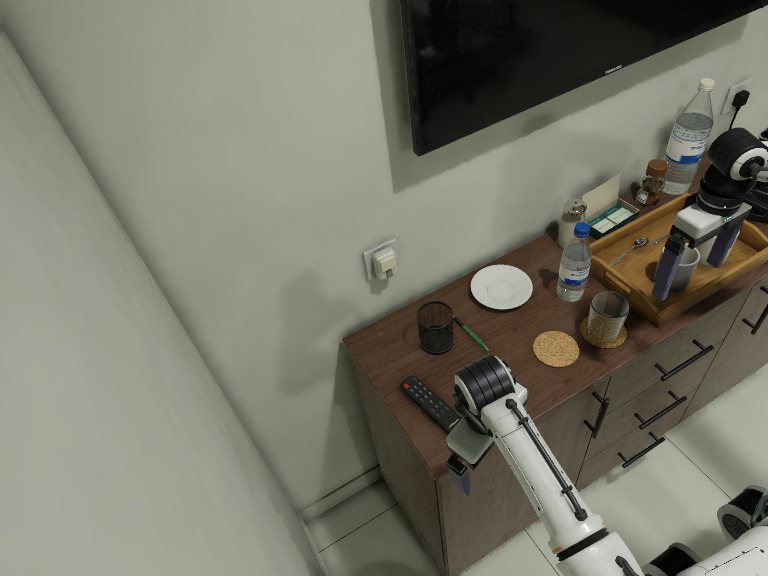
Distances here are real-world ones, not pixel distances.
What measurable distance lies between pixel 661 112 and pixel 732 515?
101.9 centimetres

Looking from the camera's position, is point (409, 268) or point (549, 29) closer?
point (549, 29)

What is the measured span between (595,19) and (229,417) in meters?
1.05

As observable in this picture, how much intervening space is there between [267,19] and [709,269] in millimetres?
1151

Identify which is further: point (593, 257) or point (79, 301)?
point (593, 257)

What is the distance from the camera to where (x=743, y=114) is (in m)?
1.68

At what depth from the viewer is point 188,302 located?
1.07 metres

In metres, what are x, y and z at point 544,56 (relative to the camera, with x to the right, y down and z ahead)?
(0.300, -0.433, 1.045)

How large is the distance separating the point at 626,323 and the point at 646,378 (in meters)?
0.20

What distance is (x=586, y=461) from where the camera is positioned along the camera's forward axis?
5.195 feet

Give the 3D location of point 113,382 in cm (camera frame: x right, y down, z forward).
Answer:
(-18.2, 6.4, 37.6)

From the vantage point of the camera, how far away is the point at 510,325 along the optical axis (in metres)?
1.32

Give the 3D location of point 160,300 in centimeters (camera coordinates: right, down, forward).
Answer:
(-37.2, 2.1, 93.0)

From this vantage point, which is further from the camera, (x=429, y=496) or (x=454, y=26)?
(x=429, y=496)

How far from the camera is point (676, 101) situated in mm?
1467

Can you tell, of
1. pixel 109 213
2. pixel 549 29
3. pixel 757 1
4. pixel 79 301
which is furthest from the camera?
pixel 757 1

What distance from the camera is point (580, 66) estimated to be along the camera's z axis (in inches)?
43.65

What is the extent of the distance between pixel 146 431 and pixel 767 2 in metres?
1.57

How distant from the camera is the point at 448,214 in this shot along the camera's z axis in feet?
4.23

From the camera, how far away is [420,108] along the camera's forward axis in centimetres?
97.5

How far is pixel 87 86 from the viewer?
0.76 metres

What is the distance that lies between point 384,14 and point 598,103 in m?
0.65

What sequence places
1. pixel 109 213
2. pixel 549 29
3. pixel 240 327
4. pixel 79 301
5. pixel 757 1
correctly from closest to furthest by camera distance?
1. pixel 79 301
2. pixel 109 213
3. pixel 549 29
4. pixel 240 327
5. pixel 757 1
